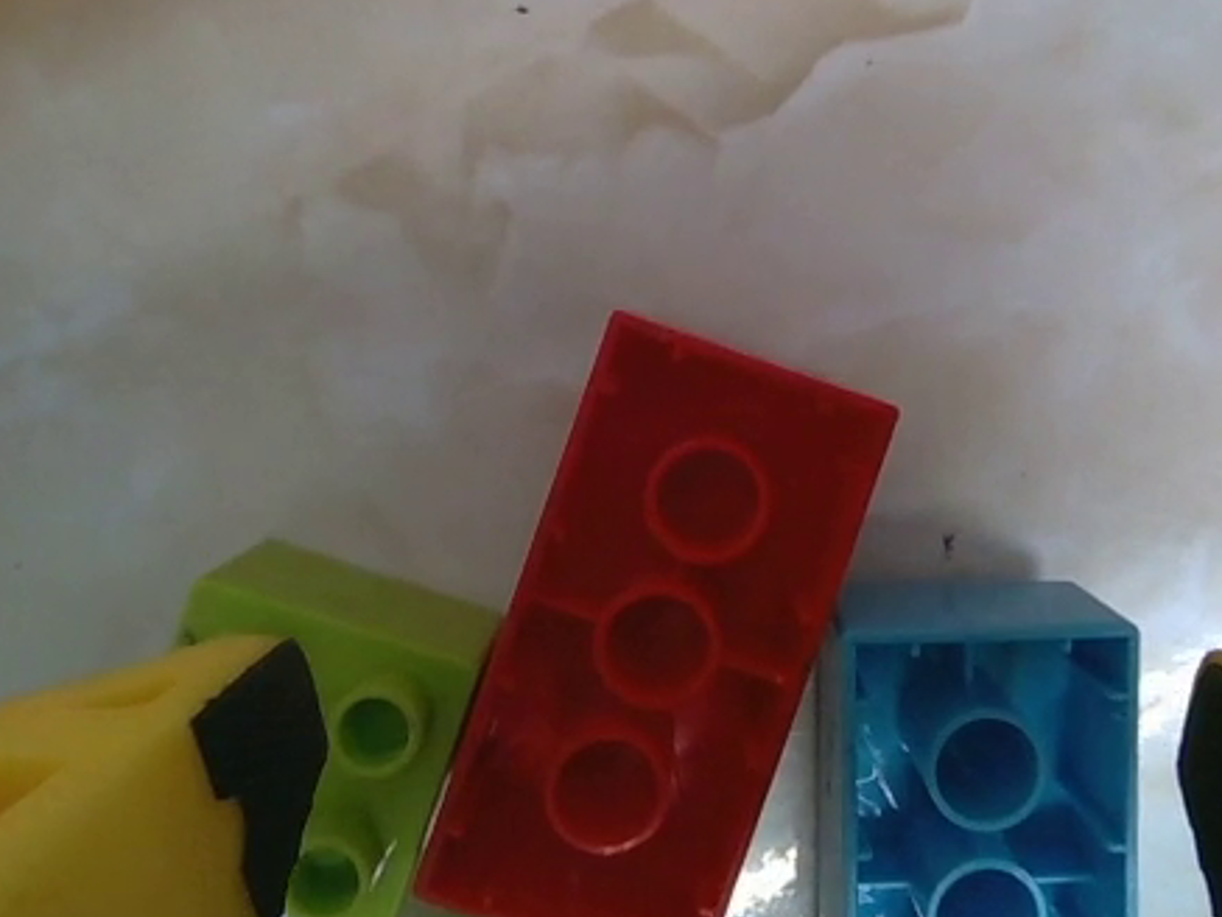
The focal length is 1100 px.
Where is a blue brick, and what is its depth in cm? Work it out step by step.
Location: (977, 700)
Opposite edges: (829, 770), (1133, 770)
Span in the image = 1133 - 829 = 304 px
Physical span ≈ 3.2 cm
Distance from the camera = focal length · physical span / span in the image = 1100 · 3.2 / 304 = 11.6 cm
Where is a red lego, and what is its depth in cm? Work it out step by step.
Location: (680, 582)
Opposite edges: (513, 601), (798, 702)
Span in the image = √((798 - 513)² + (702 - 601)²) = 302 px
Physical span ≈ 3.2 cm
Distance from the camera = focal length · physical span / span in the image = 1100 · 3.2 / 302 = 11.7 cm
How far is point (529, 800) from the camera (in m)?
0.115
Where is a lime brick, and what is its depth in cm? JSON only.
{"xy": [395, 650], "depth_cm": 11.5}
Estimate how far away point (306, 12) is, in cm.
13.4
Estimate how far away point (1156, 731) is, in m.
0.139
